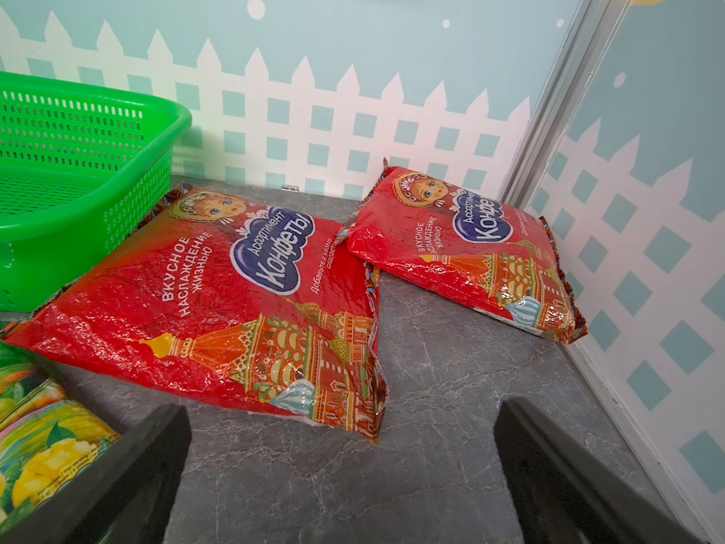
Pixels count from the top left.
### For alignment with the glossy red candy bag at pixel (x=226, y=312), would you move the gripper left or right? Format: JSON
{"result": "left"}

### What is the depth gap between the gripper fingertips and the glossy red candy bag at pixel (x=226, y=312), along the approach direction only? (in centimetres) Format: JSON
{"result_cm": 12.0}

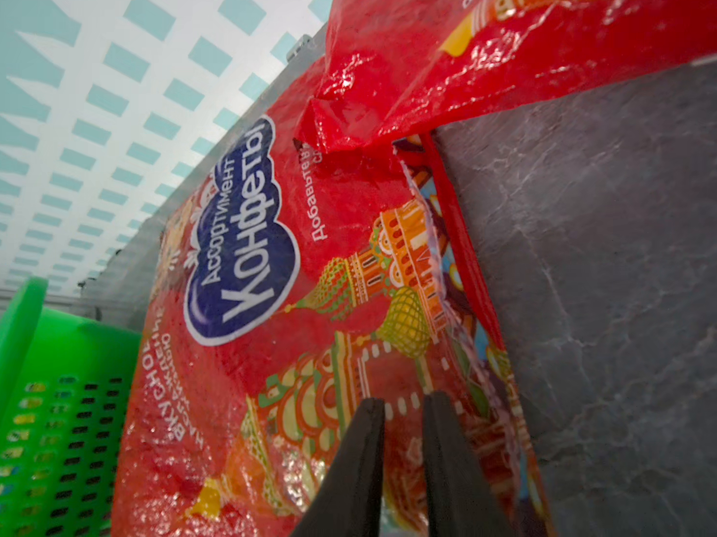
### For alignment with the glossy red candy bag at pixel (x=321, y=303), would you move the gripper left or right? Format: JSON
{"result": "left"}

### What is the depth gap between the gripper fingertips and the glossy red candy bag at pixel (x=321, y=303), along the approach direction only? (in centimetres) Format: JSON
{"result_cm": 4.0}

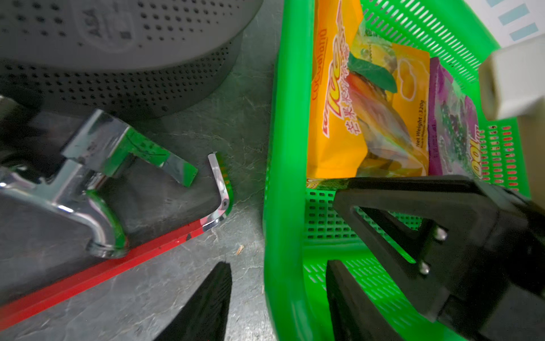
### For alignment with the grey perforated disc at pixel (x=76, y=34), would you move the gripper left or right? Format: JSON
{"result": "left"}

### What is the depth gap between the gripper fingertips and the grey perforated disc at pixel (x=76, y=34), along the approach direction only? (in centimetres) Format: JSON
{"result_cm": 2.5}

